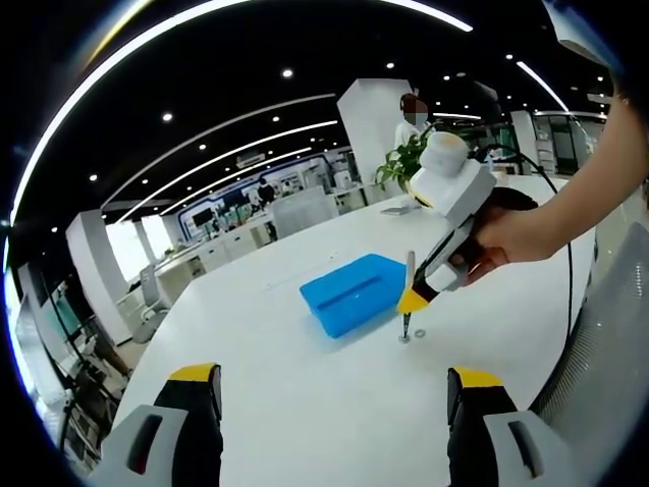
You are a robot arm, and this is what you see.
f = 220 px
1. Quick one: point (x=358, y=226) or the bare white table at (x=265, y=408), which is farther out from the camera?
Point (x=358, y=226)
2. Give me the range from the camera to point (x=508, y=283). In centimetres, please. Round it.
~26 centimetres
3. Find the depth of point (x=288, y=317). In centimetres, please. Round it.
~41 centimetres
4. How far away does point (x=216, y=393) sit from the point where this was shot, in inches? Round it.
~3 inches
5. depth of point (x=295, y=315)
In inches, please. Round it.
~16 inches
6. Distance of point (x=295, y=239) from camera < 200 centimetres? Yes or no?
Yes
